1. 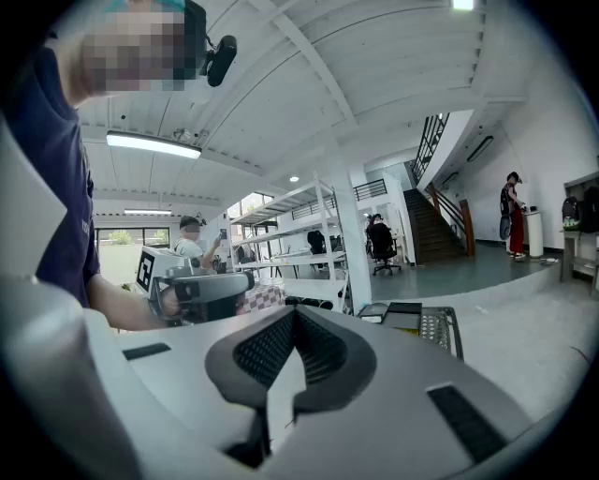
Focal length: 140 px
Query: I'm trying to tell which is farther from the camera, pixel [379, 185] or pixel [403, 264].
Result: Pixel [379, 185] is further.
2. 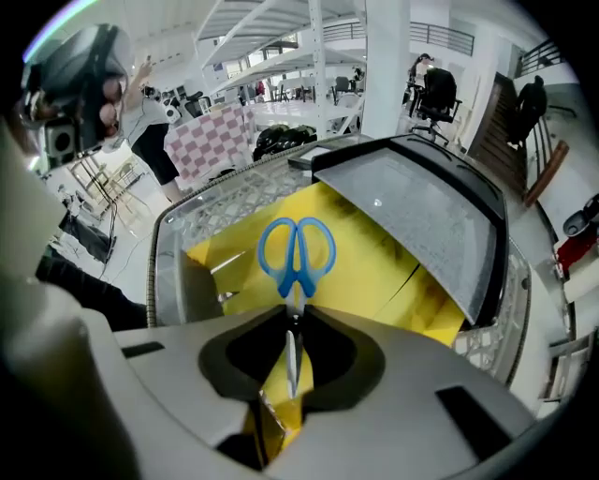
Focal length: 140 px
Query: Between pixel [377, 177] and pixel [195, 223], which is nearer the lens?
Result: It looks like pixel [377, 177] is nearer.
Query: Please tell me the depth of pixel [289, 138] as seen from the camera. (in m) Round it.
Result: Somewhere near 1.2 m.
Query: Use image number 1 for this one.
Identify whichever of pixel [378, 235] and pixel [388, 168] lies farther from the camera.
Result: Farther: pixel [388, 168]
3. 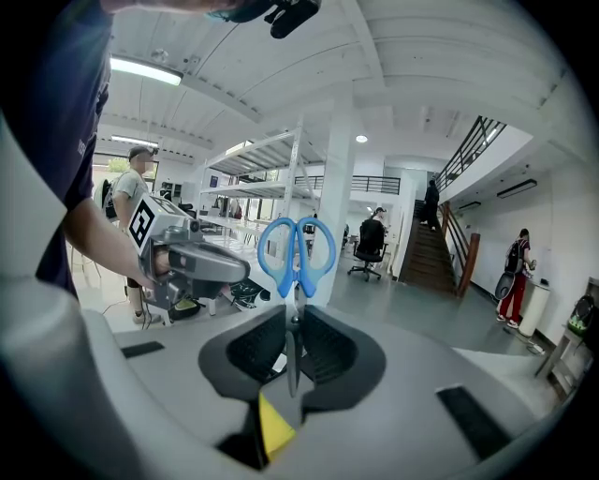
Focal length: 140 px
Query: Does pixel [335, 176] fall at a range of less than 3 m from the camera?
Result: Yes
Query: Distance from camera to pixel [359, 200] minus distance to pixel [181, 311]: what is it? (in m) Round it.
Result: By about 5.2 m.
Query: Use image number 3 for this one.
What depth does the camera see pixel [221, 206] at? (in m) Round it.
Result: Roughly 5.1 m from the viewpoint.
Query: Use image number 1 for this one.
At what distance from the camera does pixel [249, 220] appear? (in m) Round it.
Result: 2.6 m.
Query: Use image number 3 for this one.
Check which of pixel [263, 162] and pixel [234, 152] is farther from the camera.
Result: Pixel [263, 162], I'd say.
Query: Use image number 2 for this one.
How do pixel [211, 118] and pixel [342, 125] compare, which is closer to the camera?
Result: The closer one is pixel [211, 118].
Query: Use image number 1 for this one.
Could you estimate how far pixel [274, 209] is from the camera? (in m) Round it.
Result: It's 2.2 m away.
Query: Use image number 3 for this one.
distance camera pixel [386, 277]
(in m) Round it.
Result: That's 2.7 m.
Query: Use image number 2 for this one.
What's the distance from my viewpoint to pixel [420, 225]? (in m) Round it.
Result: Depth: 0.1 m.
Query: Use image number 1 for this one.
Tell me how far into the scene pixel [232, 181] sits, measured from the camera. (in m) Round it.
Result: 2.9 m.
